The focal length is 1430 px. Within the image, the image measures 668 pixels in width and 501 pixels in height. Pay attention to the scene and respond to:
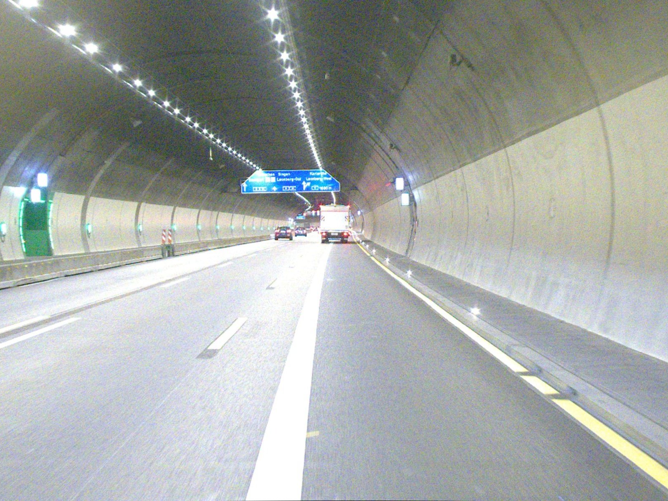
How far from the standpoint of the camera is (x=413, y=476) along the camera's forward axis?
28.6ft

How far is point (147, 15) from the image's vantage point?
44.9m

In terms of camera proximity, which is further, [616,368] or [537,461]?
[616,368]

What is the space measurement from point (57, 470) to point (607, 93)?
11.8 m

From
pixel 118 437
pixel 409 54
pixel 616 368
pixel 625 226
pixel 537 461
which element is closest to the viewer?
pixel 537 461

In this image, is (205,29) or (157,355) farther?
(205,29)

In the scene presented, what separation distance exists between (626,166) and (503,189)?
46.1 feet

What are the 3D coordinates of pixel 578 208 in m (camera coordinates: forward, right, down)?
(22.44, 3.84, -0.65)

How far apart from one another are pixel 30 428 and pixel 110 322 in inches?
438

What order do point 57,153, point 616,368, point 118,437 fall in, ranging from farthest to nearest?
point 57,153, point 616,368, point 118,437

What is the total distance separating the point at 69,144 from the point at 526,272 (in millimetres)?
36614

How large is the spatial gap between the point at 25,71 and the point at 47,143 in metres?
11.9

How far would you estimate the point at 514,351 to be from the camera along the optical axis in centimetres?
1755

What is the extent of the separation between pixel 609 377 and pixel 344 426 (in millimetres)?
3885

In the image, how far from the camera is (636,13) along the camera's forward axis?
1551 centimetres

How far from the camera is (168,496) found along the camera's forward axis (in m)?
7.94

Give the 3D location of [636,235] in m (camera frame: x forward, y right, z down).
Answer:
(18.10, 3.83, -0.19)

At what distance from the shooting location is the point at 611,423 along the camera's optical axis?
444 inches

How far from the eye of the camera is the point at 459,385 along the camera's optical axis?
13.8 m

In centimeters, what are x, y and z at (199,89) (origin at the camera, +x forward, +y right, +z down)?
(6794, -637, -760)

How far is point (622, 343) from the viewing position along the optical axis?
17.4 metres

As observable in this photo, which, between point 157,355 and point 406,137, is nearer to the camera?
point 157,355

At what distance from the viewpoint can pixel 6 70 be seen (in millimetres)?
43977
